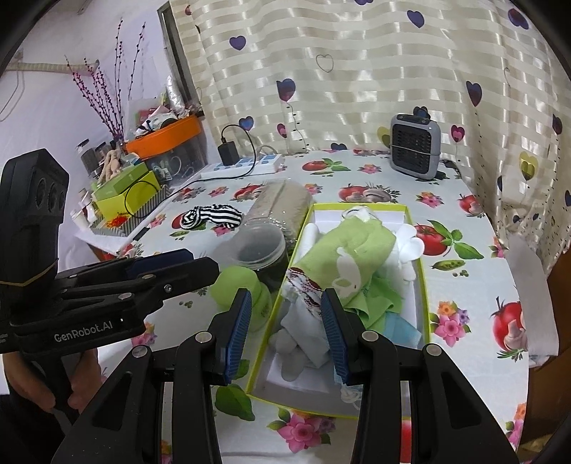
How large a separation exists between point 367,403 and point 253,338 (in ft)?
0.655

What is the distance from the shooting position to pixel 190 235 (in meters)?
0.418

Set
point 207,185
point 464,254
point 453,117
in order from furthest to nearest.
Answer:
point 207,185 > point 453,117 > point 464,254

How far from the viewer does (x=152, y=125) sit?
1.798 ft

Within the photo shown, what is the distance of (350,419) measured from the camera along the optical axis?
0.138m

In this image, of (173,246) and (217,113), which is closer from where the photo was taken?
(173,246)

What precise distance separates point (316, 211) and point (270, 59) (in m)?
0.461

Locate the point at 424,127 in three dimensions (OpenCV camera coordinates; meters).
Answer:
(0.274, -0.220, 0.324)

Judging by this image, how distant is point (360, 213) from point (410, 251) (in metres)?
0.073

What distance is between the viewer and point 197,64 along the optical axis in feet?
1.618

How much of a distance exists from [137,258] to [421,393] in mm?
194

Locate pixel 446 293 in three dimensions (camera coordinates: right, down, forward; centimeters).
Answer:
(19.3, 6.5, 20.4)

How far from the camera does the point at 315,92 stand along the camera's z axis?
474 millimetres

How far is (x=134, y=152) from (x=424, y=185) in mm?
901

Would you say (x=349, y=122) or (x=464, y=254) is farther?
(x=349, y=122)

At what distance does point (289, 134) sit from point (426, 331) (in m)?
0.614

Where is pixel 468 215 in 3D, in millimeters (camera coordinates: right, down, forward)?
(327, -43, 286)

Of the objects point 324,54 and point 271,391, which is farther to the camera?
point 324,54

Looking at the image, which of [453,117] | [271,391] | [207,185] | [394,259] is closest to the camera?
[271,391]

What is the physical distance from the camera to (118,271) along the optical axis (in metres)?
0.138

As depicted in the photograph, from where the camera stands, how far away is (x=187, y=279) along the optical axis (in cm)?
12.3

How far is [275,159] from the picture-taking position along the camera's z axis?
563mm

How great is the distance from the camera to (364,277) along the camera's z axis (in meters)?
0.187
